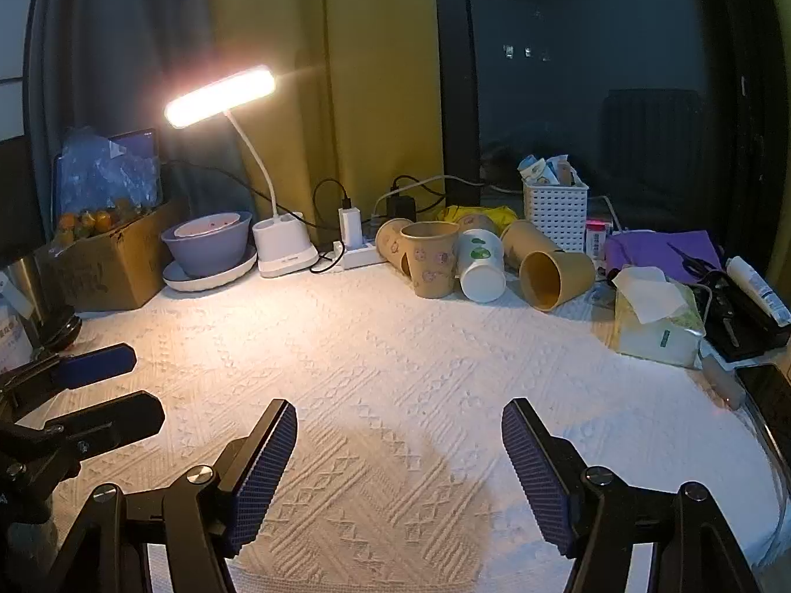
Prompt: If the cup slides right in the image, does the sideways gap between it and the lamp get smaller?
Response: No.

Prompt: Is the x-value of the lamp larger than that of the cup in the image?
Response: No.

